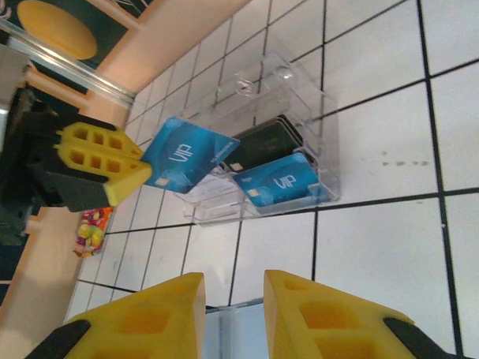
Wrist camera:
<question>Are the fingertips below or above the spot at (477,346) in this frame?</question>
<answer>above</answer>
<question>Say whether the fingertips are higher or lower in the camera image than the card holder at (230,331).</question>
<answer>higher</answer>
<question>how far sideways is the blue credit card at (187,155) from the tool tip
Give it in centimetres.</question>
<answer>3.0 centimetres left</answer>
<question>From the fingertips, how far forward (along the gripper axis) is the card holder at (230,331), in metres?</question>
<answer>0.130 metres</answer>
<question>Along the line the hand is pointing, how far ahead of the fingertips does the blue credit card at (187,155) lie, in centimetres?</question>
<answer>13.7 centimetres</answer>
